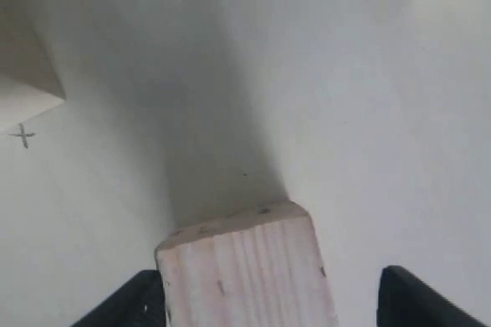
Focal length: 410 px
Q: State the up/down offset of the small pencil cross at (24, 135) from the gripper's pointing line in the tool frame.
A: Shift 35 millimetres up to line up.
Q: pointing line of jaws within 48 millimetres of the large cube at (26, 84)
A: No
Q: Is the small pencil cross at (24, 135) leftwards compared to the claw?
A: Yes
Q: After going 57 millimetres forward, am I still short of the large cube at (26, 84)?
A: No
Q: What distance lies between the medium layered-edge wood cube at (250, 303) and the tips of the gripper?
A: Around 6 millimetres, I'd say.
